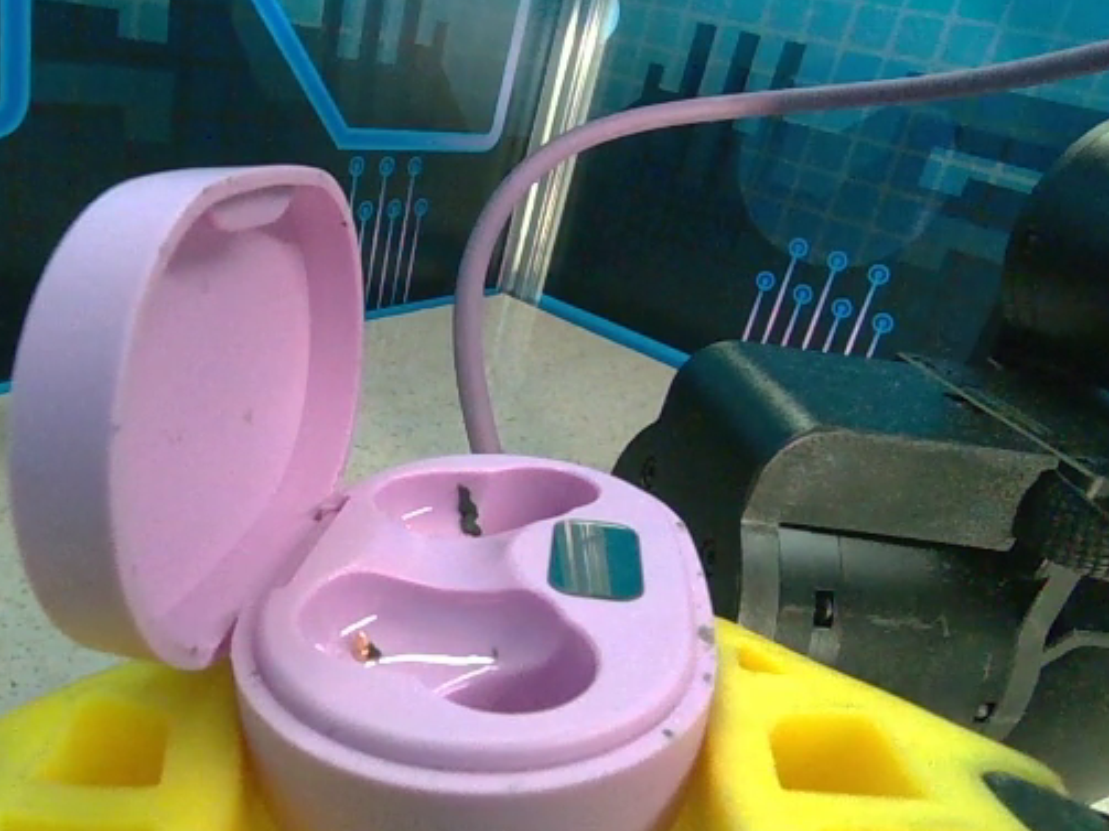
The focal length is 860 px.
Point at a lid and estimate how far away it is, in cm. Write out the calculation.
Pixel: (186, 378)
Edges: (164, 661), (202, 170)
Span in pixels = √((202 − 164)² + (661 − 170)²) = 492 px
True span ≈ 3.8 cm
Distance from the camera = focal length × true span ÷ span in pixels = 860 × 3.8 ÷ 492 = 6.6 cm
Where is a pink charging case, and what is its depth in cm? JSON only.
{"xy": [464, 638], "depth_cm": 7.5}
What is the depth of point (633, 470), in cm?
16.8
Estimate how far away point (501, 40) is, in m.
0.806
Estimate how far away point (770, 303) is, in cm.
80.8
